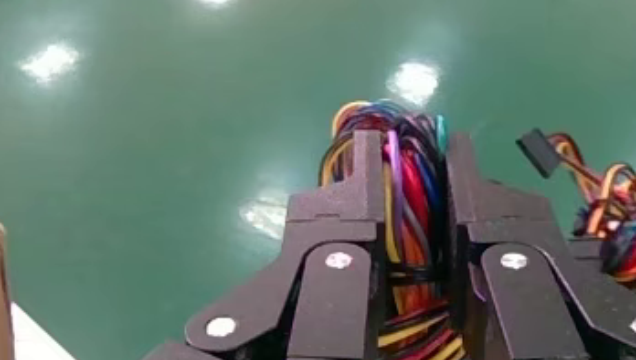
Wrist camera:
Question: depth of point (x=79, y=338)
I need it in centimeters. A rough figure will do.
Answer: I'd estimate 144cm.

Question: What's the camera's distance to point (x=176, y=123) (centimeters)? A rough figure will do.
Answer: It's about 192cm away.

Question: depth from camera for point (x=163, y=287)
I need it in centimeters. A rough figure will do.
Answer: Roughly 157cm.

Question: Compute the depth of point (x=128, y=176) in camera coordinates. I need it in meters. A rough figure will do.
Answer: Estimated at 1.76m.

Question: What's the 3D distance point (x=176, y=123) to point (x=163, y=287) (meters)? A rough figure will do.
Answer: Best guess: 0.50m.

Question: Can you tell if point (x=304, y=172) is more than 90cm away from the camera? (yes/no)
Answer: yes

